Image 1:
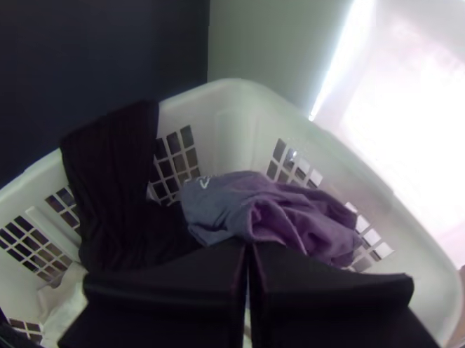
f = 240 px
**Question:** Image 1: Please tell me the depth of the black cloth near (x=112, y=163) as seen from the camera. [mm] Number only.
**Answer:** 261

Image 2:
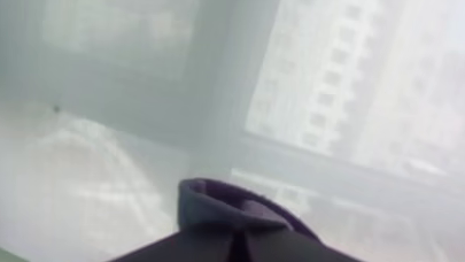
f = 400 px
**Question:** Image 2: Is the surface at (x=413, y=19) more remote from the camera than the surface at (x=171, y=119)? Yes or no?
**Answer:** no

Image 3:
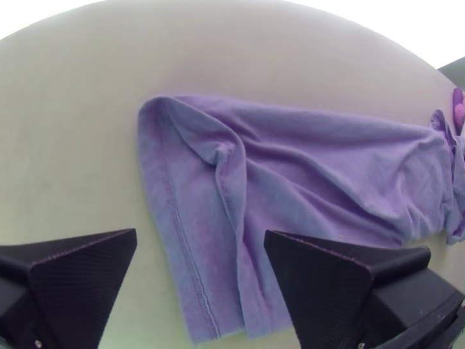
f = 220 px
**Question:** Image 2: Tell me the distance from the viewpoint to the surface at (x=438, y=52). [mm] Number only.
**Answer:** 629

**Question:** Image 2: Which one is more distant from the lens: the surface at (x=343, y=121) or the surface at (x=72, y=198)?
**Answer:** surface at (x=72, y=198)

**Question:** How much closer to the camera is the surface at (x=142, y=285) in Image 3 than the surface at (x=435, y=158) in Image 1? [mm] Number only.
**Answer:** 205

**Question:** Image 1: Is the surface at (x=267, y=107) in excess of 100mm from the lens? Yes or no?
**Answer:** yes

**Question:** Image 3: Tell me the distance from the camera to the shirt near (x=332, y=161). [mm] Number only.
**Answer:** 180

